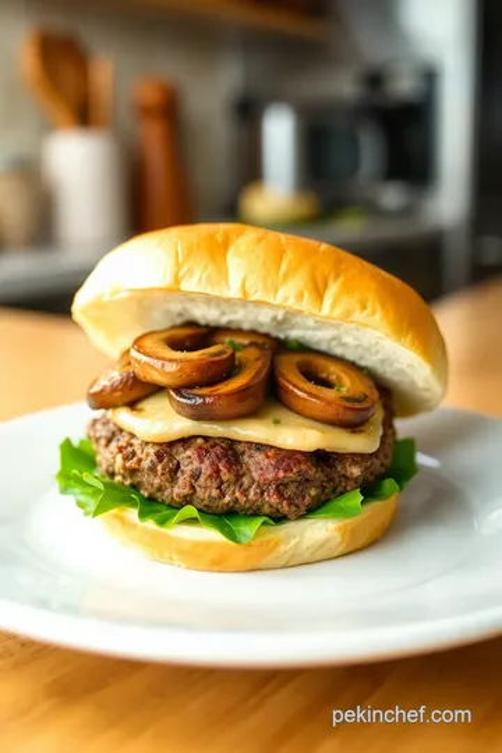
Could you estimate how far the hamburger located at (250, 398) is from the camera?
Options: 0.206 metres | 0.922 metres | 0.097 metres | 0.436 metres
0.436 metres
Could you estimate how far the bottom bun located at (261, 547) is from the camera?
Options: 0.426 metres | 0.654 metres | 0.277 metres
0.426 metres
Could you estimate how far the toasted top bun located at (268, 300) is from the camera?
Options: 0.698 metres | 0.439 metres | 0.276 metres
0.439 metres
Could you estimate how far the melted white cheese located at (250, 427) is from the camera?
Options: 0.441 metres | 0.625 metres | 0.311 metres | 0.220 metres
0.441 metres
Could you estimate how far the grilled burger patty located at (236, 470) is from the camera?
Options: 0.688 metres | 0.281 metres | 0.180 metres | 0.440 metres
0.440 metres
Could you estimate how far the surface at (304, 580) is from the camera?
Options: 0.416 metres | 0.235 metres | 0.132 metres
0.416 metres
